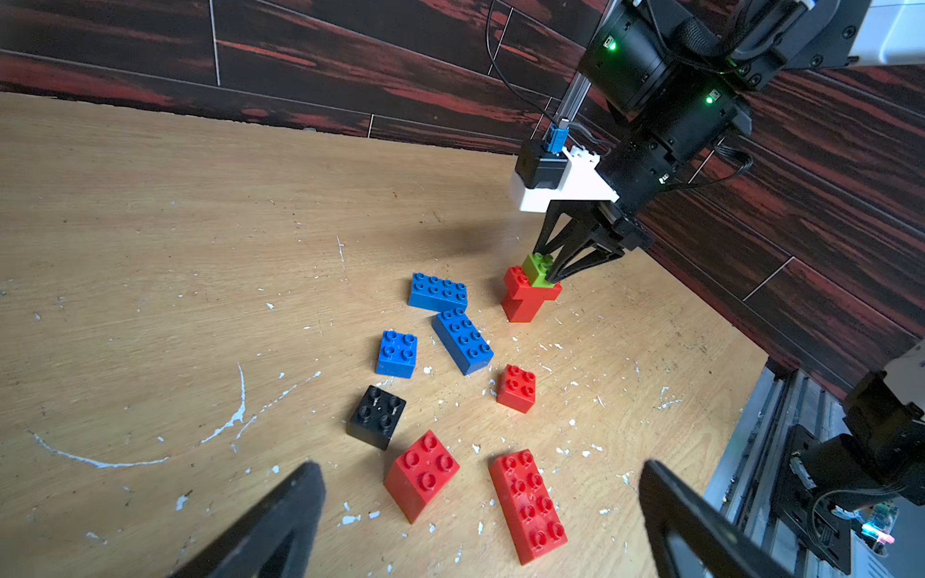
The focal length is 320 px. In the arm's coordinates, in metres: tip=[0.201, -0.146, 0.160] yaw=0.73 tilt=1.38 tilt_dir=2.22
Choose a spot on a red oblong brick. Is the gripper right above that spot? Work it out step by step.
Red oblong brick: pixel (528, 505)
Where the gripper would land: below the picture
Gap right in the picture ≈ 0.096 m
Gap up in the picture ≈ 0.048 m
Picture right, in the arm's axes = (cos(yaw), sin(yaw)) = (cos(0.73), sin(0.73)) = (0.745, 0.667)
Picture up, in the arm's axes = (-sin(yaw), cos(yaw)) = (-0.667, 0.745)
Move = gap right × picture right + gap up × picture up = 0.096 × (0.745, 0.667) + 0.048 × (-0.667, 0.745) = (0.040, 0.100) m
New position = tip + move = (0.201, -0.146) + (0.040, 0.100) = (0.241, -0.046) m
Distance to move = √(0.040² + 0.100²) = 0.108 m
Lined up (within 0.02 m)? 0.108 ≥ 0.02, so no
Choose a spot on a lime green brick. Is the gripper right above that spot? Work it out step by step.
Lime green brick: pixel (536, 266)
Where the gripper would land: below the picture
Gap right in the picture ≈ 0.104 m
Gap up in the picture ≈ 0.244 m
Picture right, in the arm's axes = (cos(yaw), sin(yaw)) = (cos(0.73), sin(0.73)) = (0.745, 0.667)
Picture up, in the arm's axes = (-sin(yaw), cos(yaw)) = (-0.667, 0.745)
Move = gap right × picture right + gap up × picture up = 0.104 × (0.745, 0.667) + 0.244 × (-0.667, 0.745) = (-0.085, 0.251) m
New position = tip + move = (0.201, -0.146) + (-0.085, 0.251) = (0.116, 0.105) m
Distance to move = √((-0.085)² + 0.251²) = 0.265 m
Lined up (within 0.02 m)? 0.265 ≥ 0.02, so no
